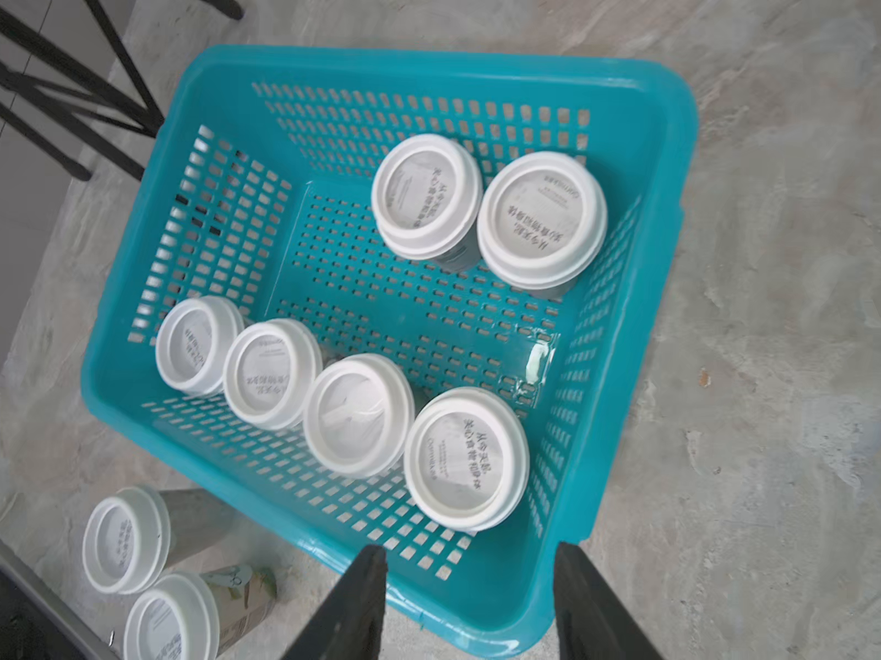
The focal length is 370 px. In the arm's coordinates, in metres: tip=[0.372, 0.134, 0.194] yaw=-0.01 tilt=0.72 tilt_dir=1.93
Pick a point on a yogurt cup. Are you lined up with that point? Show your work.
Yogurt cup: pixel (428, 177)
Where the gripper would land, going straight down: (536, 488)
Error right in the picture ≈ -0.062 m
Error up in the picture ≈ 0.178 m
Picture right, in the arm's axes = (cos(yaw), sin(yaw)) = (cos(-0.01), sin(-0.01)) = (1.000, -0.010)
Picture up, in the arm's axes = (-sin(yaw), cos(yaw)) = (0.010, 1.000)
Move = error right × picture right + error up × picture up = -0.062 × (1.000, -0.010) + 0.178 × (0.010, 1.000) = (-0.060, 0.179) m
Target = tip + move = (0.372, 0.134) + (-0.060, 0.179) = (0.312, 0.313) m
Distance to move = √((-0.060)² + 0.179²) = 0.189 m
Lined up (within 0.02 m)? 0.189 ≥ 0.02, so no
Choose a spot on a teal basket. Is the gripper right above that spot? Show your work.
Teal basket: pixel (251, 225)
Where the gripper would land, going straight down: (536, 488)
Error right in the picture ≈ -0.254 m
Error up in the picture ≈ 0.196 m
Picture right, in the arm's axes = (cos(yaw), sin(yaw)) = (cos(-0.01), sin(-0.01)) = (1.000, -0.010)
Picture up, in the arm's axes = (-sin(yaw), cos(yaw)) = (0.010, 1.000)
Move = error right × picture right + error up × picture up = -0.254 × (1.000, -0.010) + 0.196 × (0.010, 1.000) = (-0.252, 0.199) m
Target = tip + move = (0.372, 0.134) + (-0.252, 0.199) = (0.120, 0.333) m
Distance to move = √((-0.252)² + 0.199²) = 0.321 m
Lined up (within 0.02 m)? 0.321 ≥ 0.02, so no
